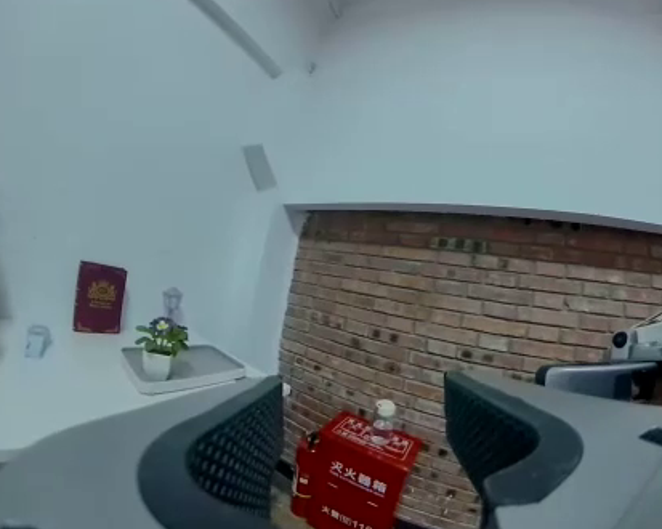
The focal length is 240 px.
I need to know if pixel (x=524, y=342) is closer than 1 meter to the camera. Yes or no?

Yes

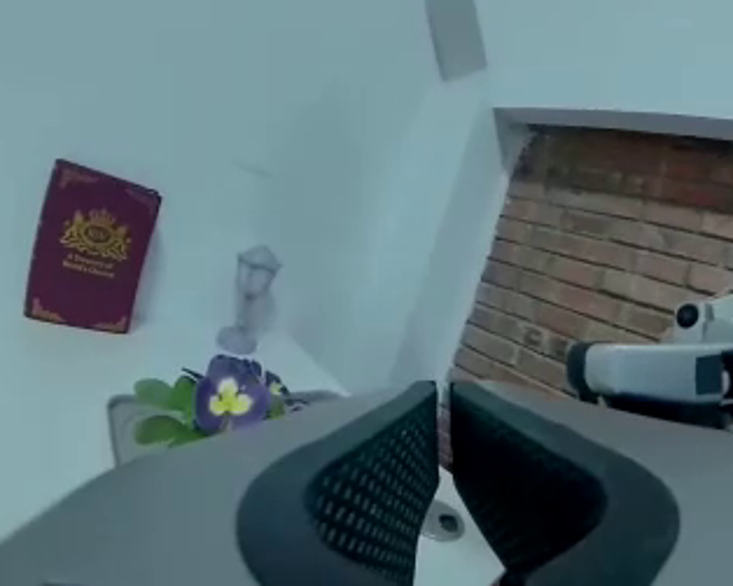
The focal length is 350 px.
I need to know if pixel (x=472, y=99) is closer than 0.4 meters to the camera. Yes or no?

No

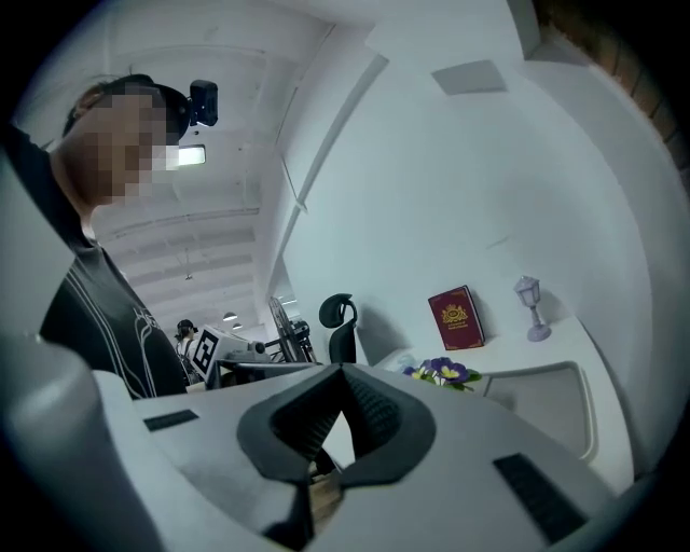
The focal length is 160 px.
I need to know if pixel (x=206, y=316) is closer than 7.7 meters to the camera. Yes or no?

Yes

